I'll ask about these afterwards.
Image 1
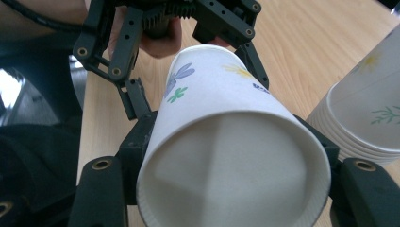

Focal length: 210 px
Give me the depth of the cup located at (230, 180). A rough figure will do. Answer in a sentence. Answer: From the look of it, the cup located at (230, 180) is 3 inches from the camera.
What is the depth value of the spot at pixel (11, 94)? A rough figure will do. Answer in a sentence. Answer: From where the picture was taken, the spot at pixel (11, 94) is about 43 inches away.
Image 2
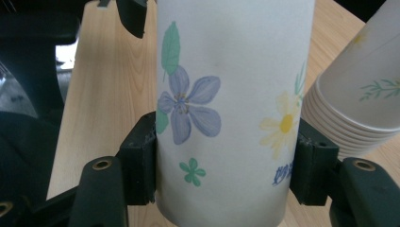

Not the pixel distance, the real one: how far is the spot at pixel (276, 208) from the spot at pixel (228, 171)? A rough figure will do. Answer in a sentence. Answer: The 3D distance between the spot at pixel (276, 208) and the spot at pixel (228, 171) comes to 1 inch.
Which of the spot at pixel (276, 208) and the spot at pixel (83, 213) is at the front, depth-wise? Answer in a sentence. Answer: Comparing the spot at pixel (276, 208) and the spot at pixel (83, 213), the smaller distance from the camera belongs to the spot at pixel (83, 213).
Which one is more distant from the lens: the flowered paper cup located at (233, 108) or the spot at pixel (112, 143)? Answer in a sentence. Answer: Of the flowered paper cup located at (233, 108) and the spot at pixel (112, 143), the more distant from the viewpoint is the spot at pixel (112, 143).
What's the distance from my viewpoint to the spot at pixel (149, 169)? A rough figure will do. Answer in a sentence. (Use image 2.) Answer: Looking through the camera, the spot at pixel (149, 169) is about 3 inches away.
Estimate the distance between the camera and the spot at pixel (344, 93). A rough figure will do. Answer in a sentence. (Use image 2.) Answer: The spot at pixel (344, 93) appears at a camera distance of 6 inches.
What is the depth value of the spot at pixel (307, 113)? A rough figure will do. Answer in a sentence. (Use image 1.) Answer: The distance between the camera and the spot at pixel (307, 113) comes out to 11 inches.
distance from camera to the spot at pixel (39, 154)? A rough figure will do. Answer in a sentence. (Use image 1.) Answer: Looking through the camera, the spot at pixel (39, 154) is about 12 inches away.
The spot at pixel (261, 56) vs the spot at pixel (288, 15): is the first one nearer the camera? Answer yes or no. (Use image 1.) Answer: yes
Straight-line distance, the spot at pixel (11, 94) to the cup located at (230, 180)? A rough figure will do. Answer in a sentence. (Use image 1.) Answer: Taking depth into account, the spot at pixel (11, 94) and the cup located at (230, 180) are 57 inches apart.
